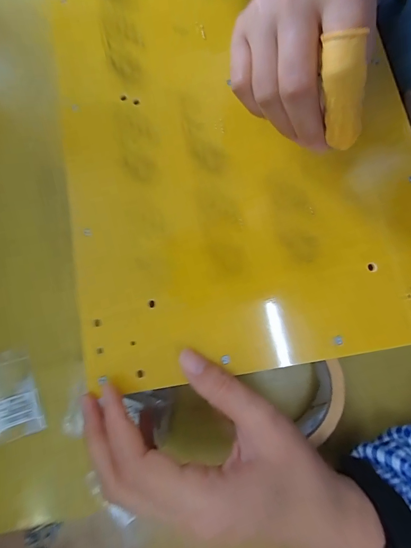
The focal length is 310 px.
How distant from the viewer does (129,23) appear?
0.667 ft

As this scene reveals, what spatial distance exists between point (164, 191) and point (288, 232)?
86mm

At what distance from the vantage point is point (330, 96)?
143 mm

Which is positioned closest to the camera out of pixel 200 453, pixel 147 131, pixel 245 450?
pixel 245 450

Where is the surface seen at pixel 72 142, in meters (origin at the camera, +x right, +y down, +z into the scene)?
(-0.099, -0.099, 0.209)

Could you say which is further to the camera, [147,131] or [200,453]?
[200,453]

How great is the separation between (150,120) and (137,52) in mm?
58

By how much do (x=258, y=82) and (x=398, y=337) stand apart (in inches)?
6.92

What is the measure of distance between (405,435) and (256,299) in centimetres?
14.7

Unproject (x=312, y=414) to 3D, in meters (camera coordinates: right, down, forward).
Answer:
(0.079, 0.100, 0.255)

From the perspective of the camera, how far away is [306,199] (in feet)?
0.664

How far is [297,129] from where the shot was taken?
164mm

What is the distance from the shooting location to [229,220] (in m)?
0.203

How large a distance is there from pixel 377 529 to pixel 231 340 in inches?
4.58

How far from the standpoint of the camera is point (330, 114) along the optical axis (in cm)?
15.0

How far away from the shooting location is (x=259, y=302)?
20.5 centimetres

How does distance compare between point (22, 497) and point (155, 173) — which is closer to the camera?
point (155, 173)

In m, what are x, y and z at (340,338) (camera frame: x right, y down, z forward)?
(0.083, 0.036, 0.207)

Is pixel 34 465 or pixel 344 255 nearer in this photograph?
pixel 344 255

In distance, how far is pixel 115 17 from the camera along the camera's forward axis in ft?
0.661

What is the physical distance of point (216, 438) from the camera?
254 mm

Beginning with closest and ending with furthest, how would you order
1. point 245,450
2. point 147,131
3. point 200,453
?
point 245,450, point 147,131, point 200,453

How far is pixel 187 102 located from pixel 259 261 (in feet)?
0.407
